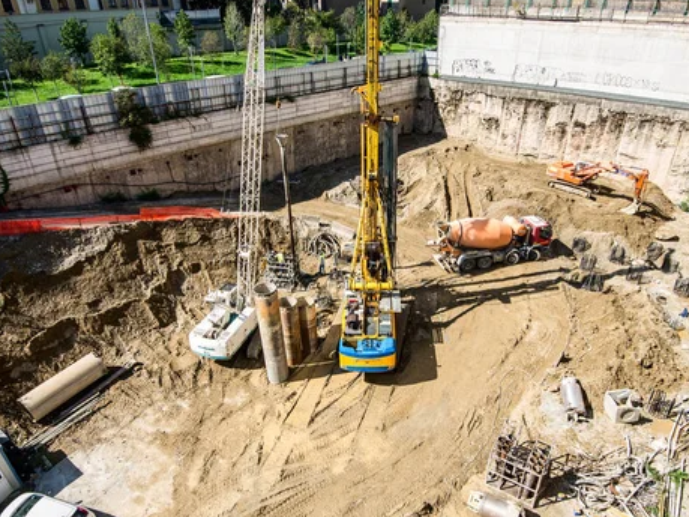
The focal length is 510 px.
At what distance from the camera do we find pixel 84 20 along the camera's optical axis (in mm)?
41873

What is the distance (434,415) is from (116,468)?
10265 mm

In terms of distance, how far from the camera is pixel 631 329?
62.9ft

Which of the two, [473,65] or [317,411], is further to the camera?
[473,65]

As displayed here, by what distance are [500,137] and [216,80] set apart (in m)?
18.6

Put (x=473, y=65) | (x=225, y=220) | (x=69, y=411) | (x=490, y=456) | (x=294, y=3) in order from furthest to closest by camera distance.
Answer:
(x=294, y=3) > (x=473, y=65) > (x=225, y=220) > (x=69, y=411) > (x=490, y=456)

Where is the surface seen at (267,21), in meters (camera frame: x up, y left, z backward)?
(20.45, 6.60, -44.35)

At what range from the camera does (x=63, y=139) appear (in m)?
25.5

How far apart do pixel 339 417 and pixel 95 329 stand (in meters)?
10.7

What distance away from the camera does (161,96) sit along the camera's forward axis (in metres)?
27.9

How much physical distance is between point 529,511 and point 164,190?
24.2 meters

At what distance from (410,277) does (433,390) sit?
23.9ft

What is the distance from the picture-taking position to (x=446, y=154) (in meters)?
33.3

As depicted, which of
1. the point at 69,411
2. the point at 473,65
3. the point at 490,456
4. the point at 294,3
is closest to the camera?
the point at 490,456

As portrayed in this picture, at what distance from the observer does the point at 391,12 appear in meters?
52.0

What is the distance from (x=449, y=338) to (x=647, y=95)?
21.1 meters

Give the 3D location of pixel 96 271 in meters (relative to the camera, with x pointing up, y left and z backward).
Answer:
(-0.56, 10.62, -21.92)

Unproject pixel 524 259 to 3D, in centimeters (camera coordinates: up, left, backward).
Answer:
(-4, -878, -2459)

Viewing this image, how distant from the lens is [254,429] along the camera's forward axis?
16.9 m

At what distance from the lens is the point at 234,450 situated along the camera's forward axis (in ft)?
53.2

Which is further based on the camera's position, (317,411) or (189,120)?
(189,120)

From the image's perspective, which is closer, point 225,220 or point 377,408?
point 377,408

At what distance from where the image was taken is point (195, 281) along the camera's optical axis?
2349 cm
